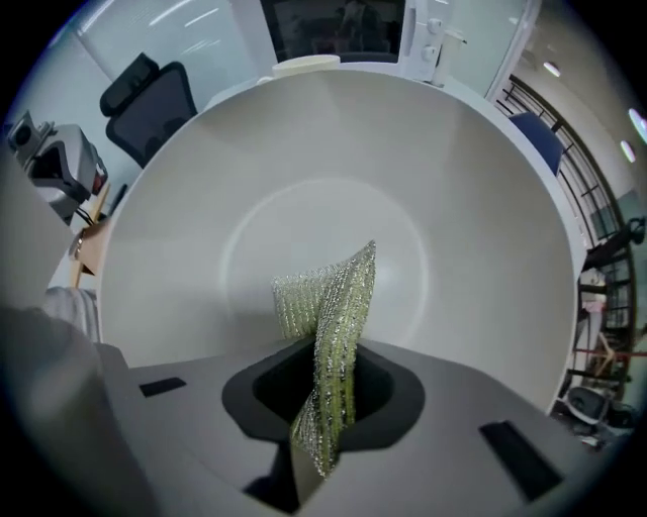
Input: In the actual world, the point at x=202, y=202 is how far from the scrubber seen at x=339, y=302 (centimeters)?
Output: 15.1 cm
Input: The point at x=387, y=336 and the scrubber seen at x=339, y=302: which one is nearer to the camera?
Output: The scrubber seen at x=339, y=302
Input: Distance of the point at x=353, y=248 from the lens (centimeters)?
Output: 13.2 cm
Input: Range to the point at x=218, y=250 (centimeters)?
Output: 12.8 cm
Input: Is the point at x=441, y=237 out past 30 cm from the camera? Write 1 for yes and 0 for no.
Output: 0
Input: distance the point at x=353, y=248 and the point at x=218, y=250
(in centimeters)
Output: 12.6 cm
